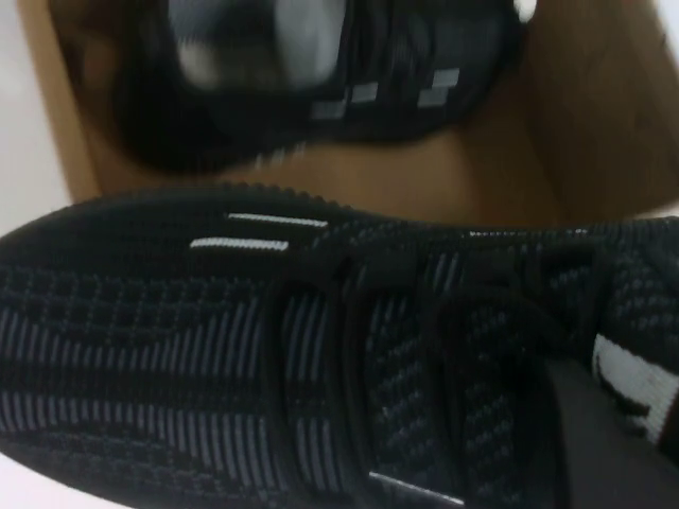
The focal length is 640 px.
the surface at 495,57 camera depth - 41.5 centimeters
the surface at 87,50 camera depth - 35.9 centimeters
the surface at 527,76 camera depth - 43.9 centimeters
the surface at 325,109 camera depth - 36.7 centimeters
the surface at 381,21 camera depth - 36.2 centimeters
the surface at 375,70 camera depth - 36.2 centimeters
